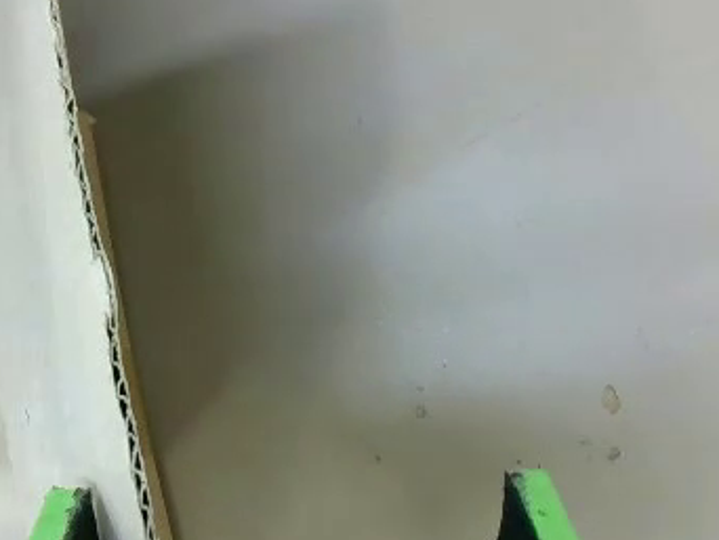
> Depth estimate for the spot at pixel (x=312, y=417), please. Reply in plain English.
It's about 0.309 m away.
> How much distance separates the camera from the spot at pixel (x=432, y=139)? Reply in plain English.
Maybe 0.306 m.
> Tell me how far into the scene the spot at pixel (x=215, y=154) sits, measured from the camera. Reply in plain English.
The camera is 0.319 m from the spot at pixel (x=215, y=154).
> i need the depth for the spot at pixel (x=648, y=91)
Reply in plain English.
Maybe 0.293 m.
